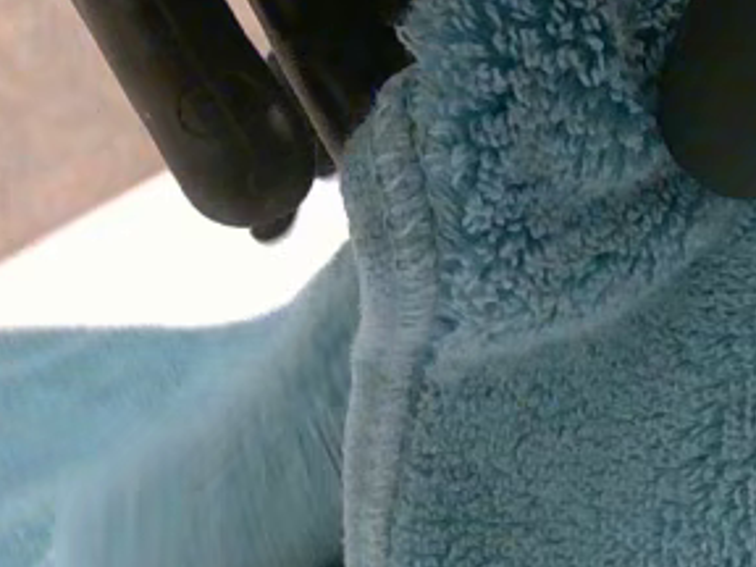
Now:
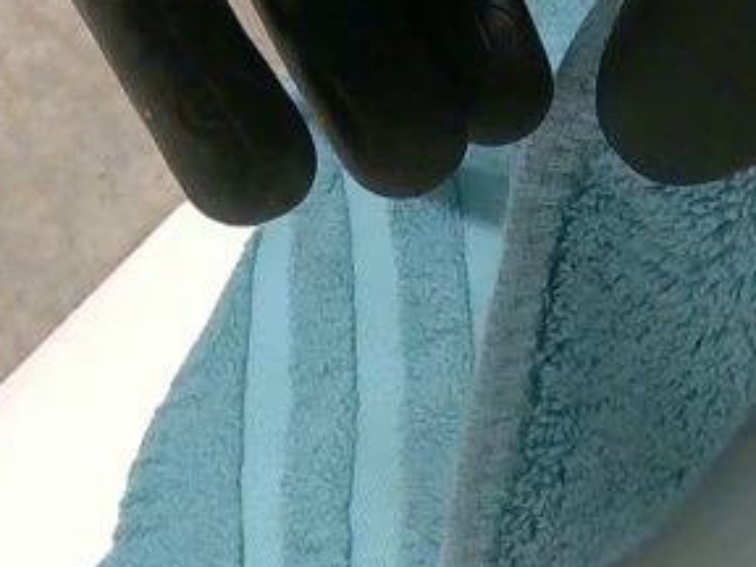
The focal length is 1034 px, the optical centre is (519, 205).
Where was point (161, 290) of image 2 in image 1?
[28, 304]
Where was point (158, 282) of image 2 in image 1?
[26, 296]
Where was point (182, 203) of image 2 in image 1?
[62, 226]
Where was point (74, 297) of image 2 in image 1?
out of view
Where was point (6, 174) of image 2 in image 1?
out of view
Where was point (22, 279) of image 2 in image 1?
out of view
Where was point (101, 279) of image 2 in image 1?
out of view
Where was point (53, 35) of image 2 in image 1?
out of view
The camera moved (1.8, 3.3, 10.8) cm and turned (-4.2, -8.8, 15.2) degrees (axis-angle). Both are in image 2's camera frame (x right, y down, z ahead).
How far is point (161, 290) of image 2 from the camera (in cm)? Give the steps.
Same point in image 1: (28, 304)
Lens distortion: small
Without the rotation = (28, 304) rotated by (4.2, 8.8, -15.2) degrees = (242, 322)
Parallax in x = 242 − 161 = 81 px
Pixels from centre = 242 − 519 = -277 px
Depth = (focal length × move right − pixels from centre × move ahead) ÷ parallax = (1034 × 1.8 − (-277) × 10.8) ÷ 81 = (1861.2 − (-2991.6)) ÷ 81 = 4852.8 ÷ 81 = 59.9 cm
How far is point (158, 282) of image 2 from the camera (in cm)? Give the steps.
Same point in image 1: (26, 296)
Lens distortion: small
Without the rotation = (26, 296) rotated by (4.2, 8.8, -15.2) degrees = (238, 316)
Parallax in x = 238 − 158 = 80 px
Pixels from centre = 238 − 519 = -281 px
Depth = (focal length × move right − pixels from centre × move ahead) ÷ parallax = (1034 × 1.8 − (-281) × 10.8) ÷ 80 = (1861.2 − (-3034.8)) ÷ 80 = 4896 ÷ 80 = 61.2 cm
